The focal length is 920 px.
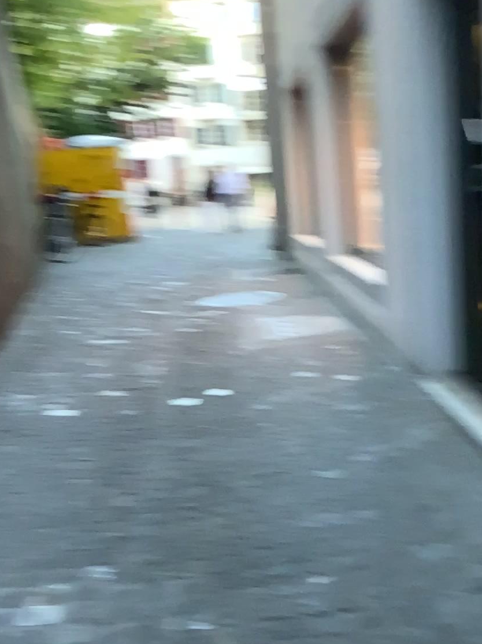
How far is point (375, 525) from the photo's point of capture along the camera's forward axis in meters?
2.95

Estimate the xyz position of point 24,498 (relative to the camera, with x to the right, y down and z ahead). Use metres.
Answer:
(-0.81, 0.67, 3.49)

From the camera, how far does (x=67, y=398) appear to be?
485 cm

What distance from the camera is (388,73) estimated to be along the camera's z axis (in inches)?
172

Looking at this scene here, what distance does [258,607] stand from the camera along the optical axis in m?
2.51

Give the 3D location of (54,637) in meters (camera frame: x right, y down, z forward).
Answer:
(-0.50, 0.84, 2.46)

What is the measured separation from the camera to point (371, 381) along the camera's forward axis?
15.6ft

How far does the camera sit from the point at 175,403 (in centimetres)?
464

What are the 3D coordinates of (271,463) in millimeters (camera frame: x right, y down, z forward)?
(123, 569, 3661)

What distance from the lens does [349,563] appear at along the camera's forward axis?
2.69m

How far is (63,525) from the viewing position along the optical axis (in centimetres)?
322

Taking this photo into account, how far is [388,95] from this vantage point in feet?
14.4
